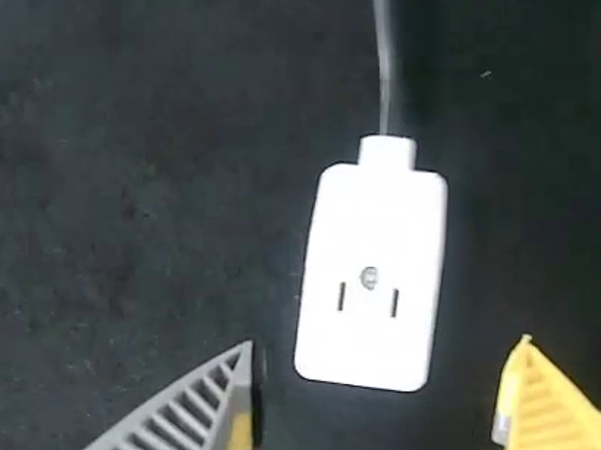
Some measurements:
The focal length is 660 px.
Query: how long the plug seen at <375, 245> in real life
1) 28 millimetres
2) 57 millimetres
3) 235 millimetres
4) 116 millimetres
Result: 2)
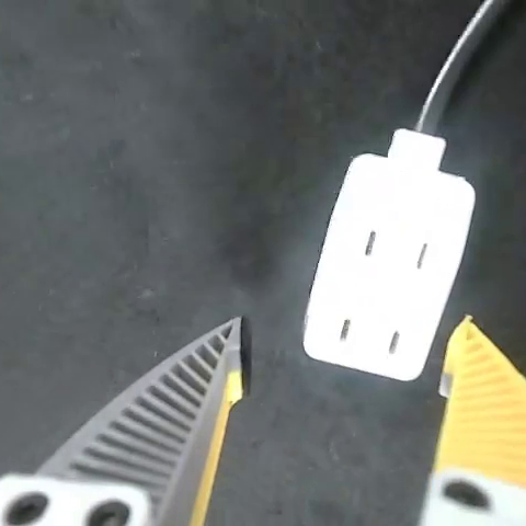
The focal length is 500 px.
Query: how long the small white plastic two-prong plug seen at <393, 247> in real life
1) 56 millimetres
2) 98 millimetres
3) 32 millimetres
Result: 1)
